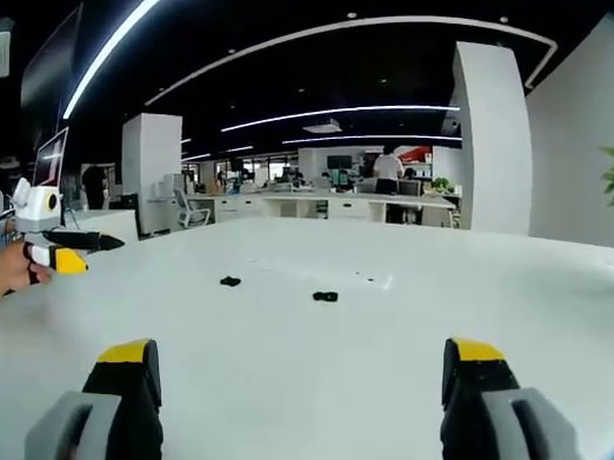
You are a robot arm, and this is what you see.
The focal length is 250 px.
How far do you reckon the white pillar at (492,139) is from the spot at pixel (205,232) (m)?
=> 2.47 meters
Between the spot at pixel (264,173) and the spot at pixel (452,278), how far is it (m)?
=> 4.95 meters
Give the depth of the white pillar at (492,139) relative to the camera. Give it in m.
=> 1.75 meters
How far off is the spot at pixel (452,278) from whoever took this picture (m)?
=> 0.36 meters
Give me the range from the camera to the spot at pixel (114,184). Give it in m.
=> 4.37 meters
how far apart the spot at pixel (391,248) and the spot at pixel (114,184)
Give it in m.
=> 6.06 meters
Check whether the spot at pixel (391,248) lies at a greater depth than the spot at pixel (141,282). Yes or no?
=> yes
